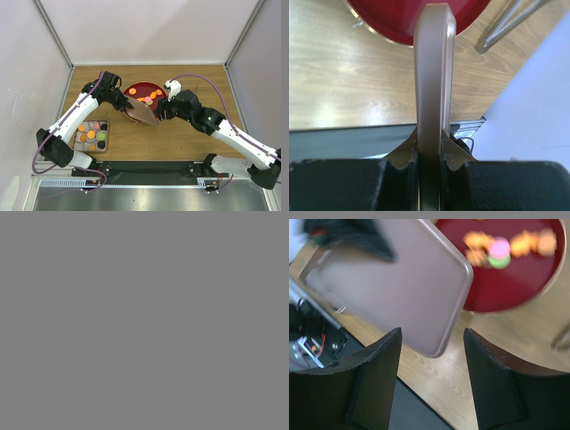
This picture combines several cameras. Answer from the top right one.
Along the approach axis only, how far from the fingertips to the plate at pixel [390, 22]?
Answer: 18.7 cm
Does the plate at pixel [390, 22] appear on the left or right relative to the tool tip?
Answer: Left
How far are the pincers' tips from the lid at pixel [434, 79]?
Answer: 8.4 cm
